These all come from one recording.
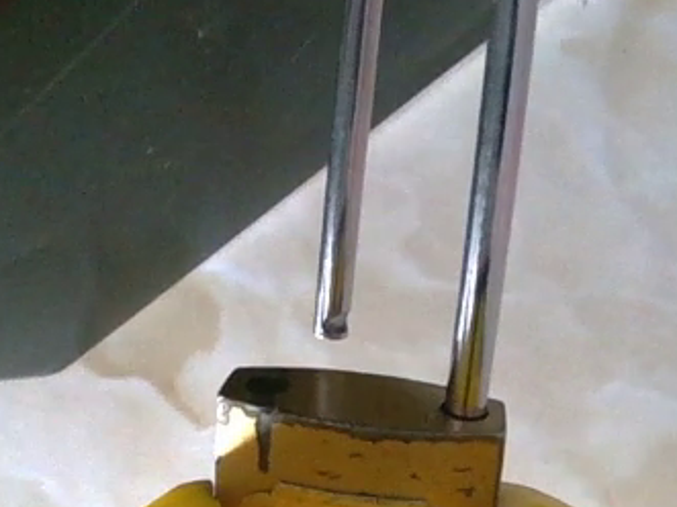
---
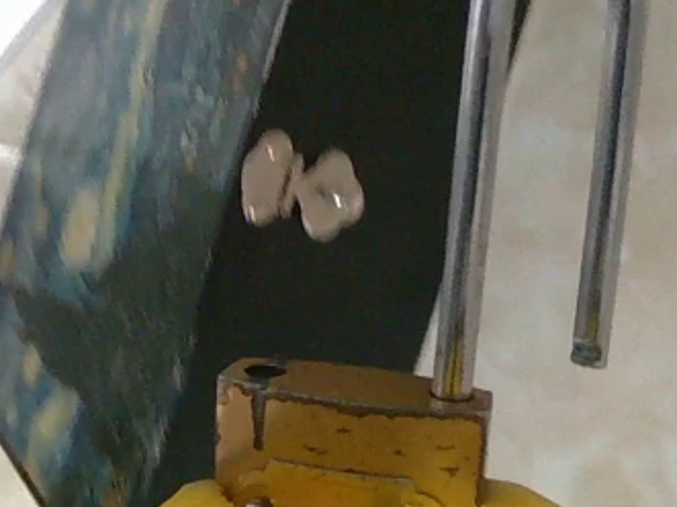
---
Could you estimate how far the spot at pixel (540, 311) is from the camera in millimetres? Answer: 229 millimetres
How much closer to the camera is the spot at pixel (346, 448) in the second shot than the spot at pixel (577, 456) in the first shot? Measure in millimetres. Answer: 43 millimetres
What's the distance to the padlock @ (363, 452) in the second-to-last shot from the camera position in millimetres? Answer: 80 millimetres
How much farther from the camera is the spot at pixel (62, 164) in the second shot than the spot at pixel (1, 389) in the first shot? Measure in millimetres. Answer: 119 millimetres
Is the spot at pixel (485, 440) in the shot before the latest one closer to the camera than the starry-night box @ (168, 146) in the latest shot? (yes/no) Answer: yes
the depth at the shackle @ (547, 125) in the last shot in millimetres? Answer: 239 millimetres
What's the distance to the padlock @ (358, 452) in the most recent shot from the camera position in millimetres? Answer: 84 millimetres
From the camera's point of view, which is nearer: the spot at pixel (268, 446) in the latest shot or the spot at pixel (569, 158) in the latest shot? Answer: the spot at pixel (268, 446) in the latest shot
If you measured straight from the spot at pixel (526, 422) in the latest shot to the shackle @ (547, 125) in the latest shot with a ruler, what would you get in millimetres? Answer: 87 millimetres
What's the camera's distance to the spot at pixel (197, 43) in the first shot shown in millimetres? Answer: 94 millimetres
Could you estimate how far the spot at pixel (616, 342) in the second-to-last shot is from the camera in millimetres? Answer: 126 millimetres
